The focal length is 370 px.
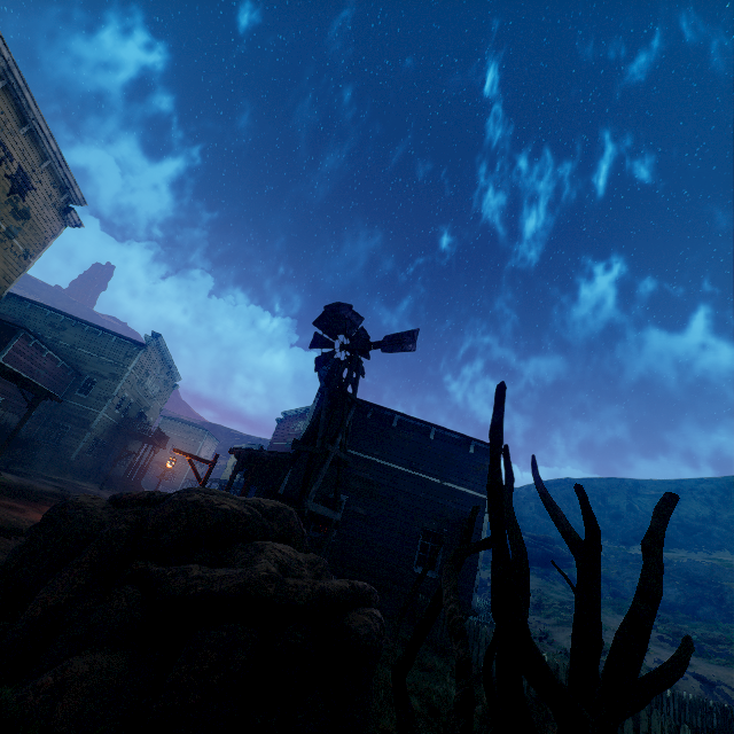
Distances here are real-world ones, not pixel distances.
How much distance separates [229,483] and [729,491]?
76.2 m

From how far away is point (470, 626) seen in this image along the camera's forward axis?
10094 mm

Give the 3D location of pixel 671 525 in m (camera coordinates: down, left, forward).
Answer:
(23.43, -44.91, 54.12)

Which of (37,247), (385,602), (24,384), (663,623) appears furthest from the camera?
(663,623)

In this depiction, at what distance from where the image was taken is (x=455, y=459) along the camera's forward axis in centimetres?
1524

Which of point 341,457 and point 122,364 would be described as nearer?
point 341,457

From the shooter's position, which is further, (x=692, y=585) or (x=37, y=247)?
(x=692, y=585)

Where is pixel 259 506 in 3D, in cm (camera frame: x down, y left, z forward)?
(178, 137, 470)

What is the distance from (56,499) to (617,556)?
58270mm

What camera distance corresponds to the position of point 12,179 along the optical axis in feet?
48.5

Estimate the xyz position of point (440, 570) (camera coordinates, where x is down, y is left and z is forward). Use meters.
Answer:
(7.49, -2.72, 13.50)

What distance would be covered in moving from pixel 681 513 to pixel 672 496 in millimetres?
74923

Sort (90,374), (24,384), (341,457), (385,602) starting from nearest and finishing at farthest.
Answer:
(341,457), (385,602), (24,384), (90,374)

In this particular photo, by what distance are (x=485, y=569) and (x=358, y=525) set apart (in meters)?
37.0

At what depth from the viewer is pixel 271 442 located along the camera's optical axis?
1665 inches

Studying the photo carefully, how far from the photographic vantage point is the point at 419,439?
605 inches

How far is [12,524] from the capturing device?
8547mm

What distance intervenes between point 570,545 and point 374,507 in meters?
13.4

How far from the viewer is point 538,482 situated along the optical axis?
1652 mm

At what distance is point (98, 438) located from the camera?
30.1 metres

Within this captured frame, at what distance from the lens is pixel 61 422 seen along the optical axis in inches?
1086

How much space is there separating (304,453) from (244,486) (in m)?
4.01

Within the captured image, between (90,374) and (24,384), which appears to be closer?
(24,384)
